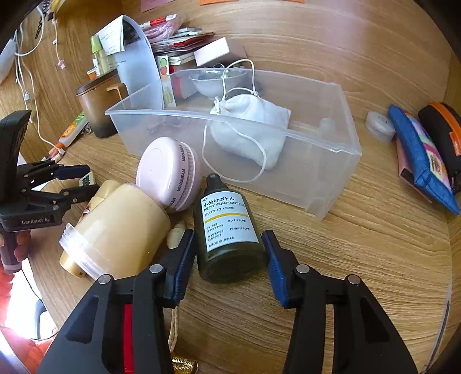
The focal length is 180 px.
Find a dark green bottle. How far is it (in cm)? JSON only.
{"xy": [231, 252], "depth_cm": 8.5}
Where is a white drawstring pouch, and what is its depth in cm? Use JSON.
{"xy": [255, 143], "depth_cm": 11.6}
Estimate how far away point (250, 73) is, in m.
0.21
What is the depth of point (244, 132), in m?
0.11
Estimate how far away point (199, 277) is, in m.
0.12
